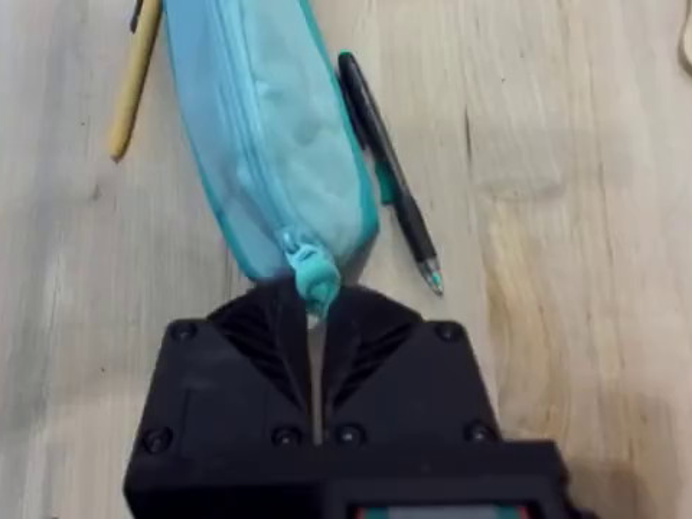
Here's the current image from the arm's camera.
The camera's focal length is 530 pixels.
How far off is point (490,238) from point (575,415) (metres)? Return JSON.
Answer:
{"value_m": 0.093}
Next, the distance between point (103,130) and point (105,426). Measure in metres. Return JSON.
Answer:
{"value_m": 0.168}
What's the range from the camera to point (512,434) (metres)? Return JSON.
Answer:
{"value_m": 0.256}
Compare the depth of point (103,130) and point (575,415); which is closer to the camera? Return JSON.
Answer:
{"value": "point (575,415)"}
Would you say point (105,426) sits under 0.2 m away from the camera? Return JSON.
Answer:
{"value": false}
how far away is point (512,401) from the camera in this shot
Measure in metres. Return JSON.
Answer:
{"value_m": 0.259}
